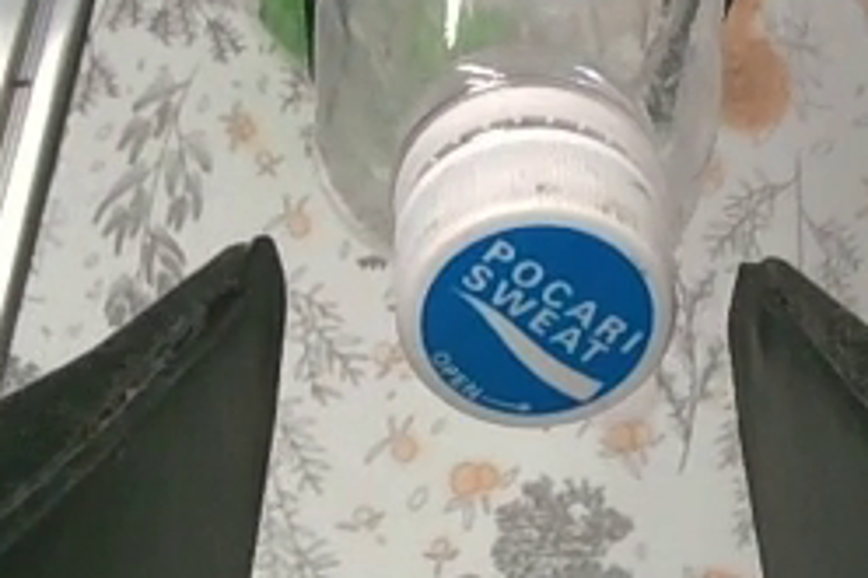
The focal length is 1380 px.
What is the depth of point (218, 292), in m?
0.13
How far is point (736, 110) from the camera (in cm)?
56.0
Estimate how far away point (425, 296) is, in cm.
14.2
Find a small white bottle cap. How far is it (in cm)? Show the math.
Position in the image: (533, 253)
Edge pixels: (533, 85), (533, 425)
Apparent size = 425 - 85 = 340 px
Actual size ≈ 3.7 cm
Distance = focal length * actual size / apparent size = 1380 * 3.7 / 340 = 15.0 cm
